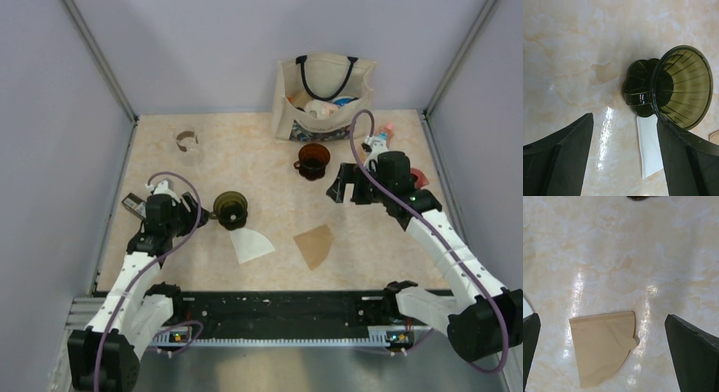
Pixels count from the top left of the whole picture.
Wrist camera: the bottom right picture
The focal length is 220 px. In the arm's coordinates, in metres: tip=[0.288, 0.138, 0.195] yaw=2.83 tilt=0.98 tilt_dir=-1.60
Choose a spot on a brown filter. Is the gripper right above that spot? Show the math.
Brown filter: at (599, 345)
Where the gripper would land: (650, 309)
Gap right in the image ≈ -0.082 m
Gap up in the image ≈ -0.061 m
Image right, in the arm's axes = (cos(yaw), sin(yaw)) = (cos(2.83), sin(2.83)) = (-0.952, 0.307)
Image up, in the arm's axes = (-sin(yaw), cos(yaw)) = (-0.307, -0.952)
Move = gap right · image right + gap up · image up = -0.082 · (-0.952, 0.307) + (-0.061) · (-0.307, -0.952) = (0.097, 0.033) m
New position = tip + move = (0.288, 0.138) + (0.097, 0.033) = (0.385, 0.171) m
Distance to move = √(0.097² + 0.033²) = 0.102 m
Lined up (within 0.02 m)? 0.102 ≥ 0.02, so no
